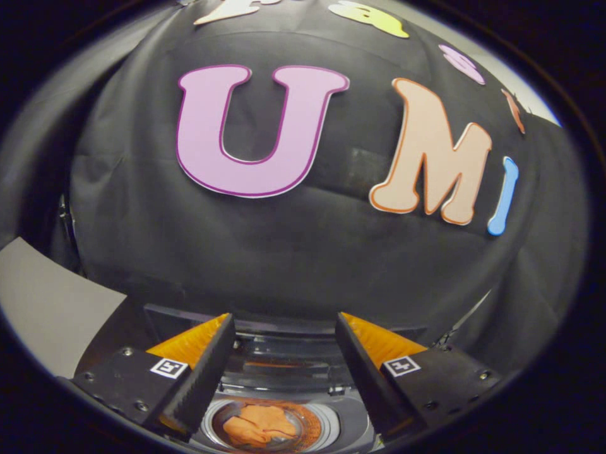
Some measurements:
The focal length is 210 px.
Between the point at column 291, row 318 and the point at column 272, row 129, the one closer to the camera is the point at column 272, row 129.
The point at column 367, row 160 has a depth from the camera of 32.3 cm.
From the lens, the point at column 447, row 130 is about 27.9 cm away.
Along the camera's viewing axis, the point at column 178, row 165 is 33.6 cm out.
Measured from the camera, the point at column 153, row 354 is 6.1 cm away.
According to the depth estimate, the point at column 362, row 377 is 7.4 cm from the camera.
